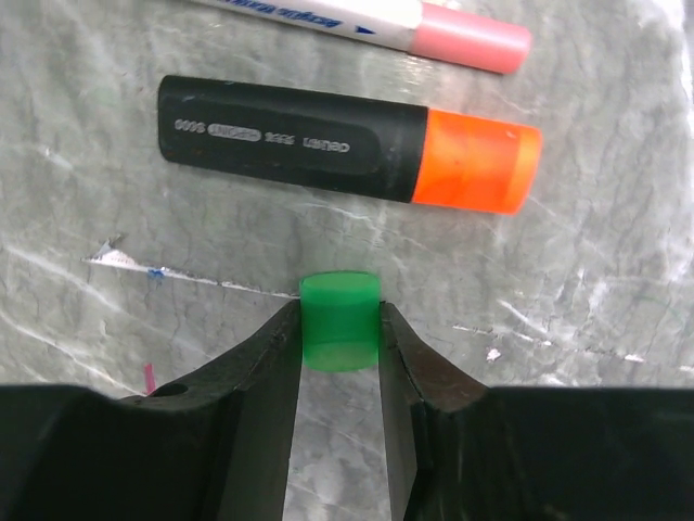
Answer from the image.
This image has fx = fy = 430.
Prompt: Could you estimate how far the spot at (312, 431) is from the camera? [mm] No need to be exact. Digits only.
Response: 172

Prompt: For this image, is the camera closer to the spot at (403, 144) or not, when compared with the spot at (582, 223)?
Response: yes

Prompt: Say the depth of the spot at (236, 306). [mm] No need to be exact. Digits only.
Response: 150

